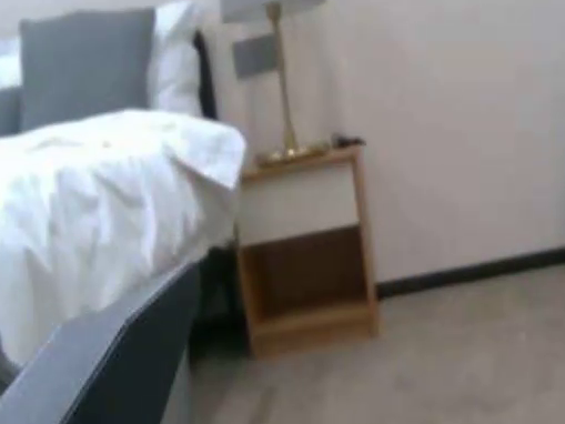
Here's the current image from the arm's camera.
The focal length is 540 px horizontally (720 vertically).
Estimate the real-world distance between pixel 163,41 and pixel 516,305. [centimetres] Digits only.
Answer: 127.1
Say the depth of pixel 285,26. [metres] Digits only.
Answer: 1.937
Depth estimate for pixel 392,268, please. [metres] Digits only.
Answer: 1.955
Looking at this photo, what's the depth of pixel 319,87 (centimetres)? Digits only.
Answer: 193.9
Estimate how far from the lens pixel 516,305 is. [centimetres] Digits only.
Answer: 160.7
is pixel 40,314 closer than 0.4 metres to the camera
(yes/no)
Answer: No.
